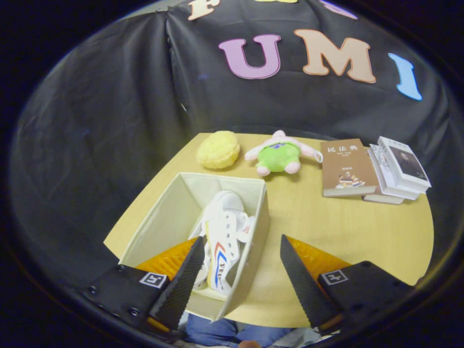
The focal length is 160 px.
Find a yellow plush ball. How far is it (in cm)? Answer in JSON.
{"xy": [218, 150], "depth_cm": 50.9}
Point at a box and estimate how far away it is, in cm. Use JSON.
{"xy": [159, 217], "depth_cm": 27.0}
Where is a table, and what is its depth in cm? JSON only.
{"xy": [357, 232], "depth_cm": 31.7}
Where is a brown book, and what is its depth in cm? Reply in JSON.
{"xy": [347, 168], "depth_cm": 41.8}
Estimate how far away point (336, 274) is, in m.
0.065
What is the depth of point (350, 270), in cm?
6.5
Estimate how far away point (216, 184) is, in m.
0.305
